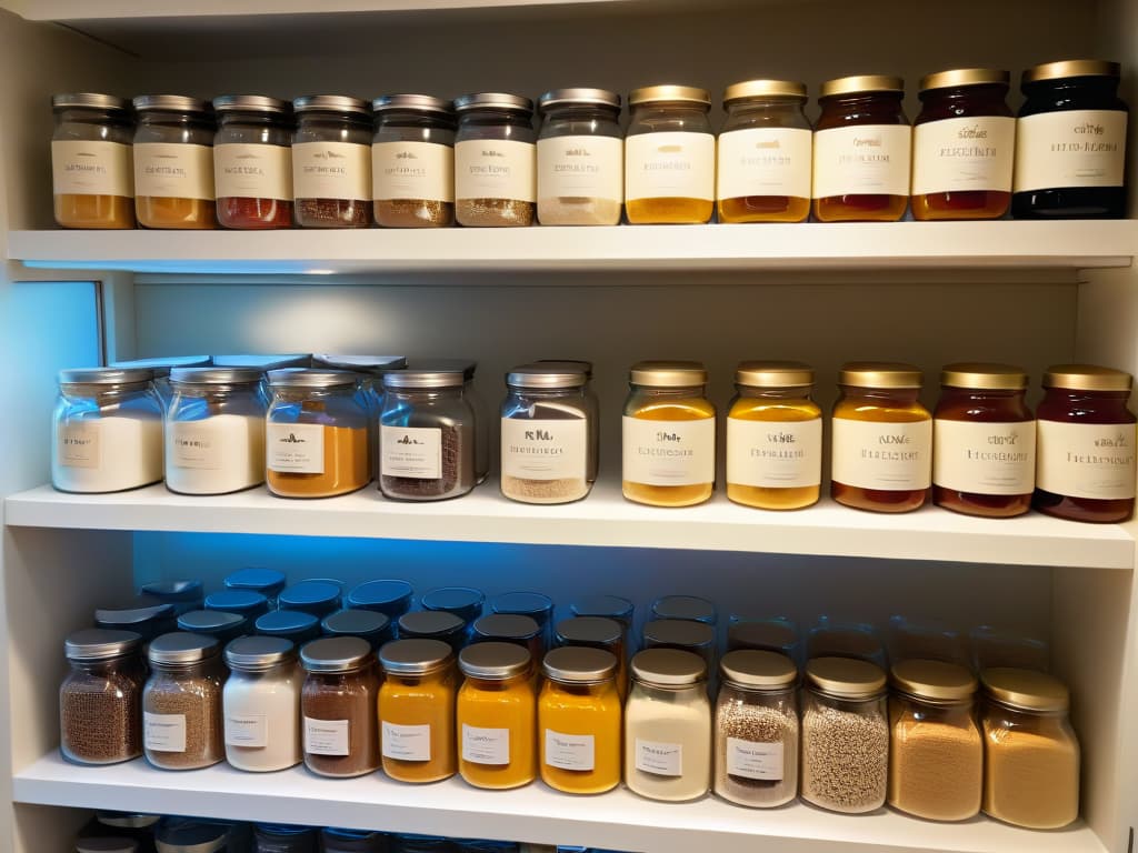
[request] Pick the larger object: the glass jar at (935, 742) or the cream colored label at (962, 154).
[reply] the glass jar
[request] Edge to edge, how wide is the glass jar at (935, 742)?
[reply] roughly 7.0 centimetres
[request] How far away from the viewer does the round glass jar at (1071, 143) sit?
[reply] roughly 100.0 centimetres
